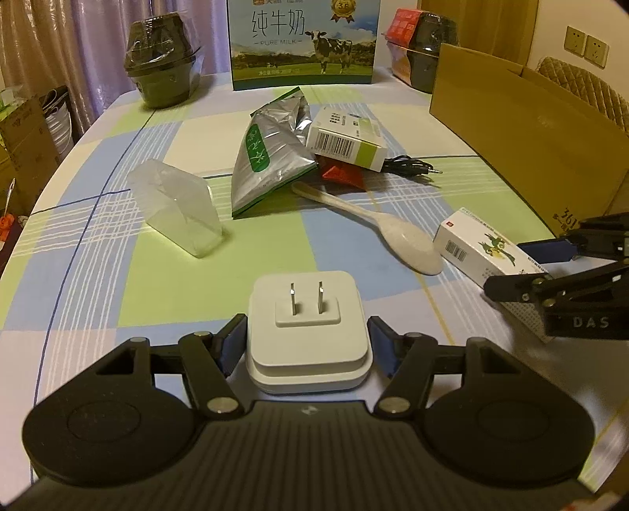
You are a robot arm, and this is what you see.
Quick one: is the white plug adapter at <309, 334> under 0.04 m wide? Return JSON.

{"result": false}

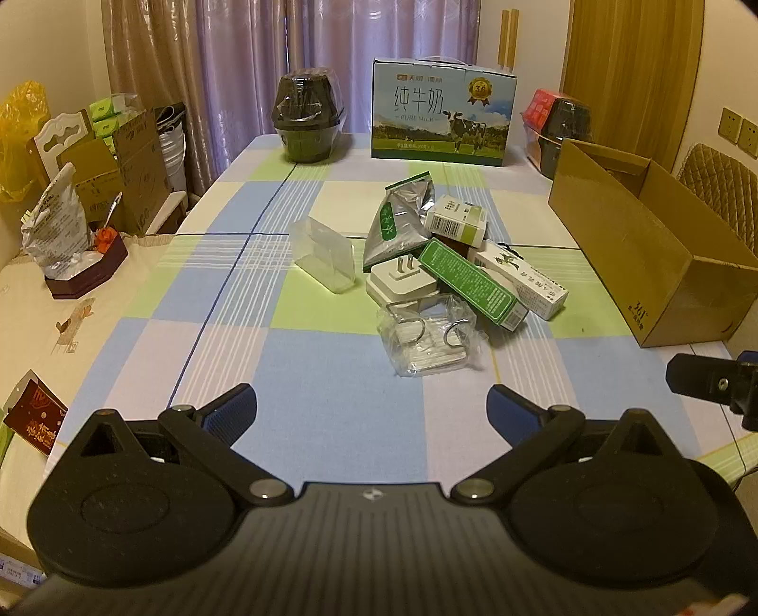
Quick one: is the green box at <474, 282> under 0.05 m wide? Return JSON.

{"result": true}

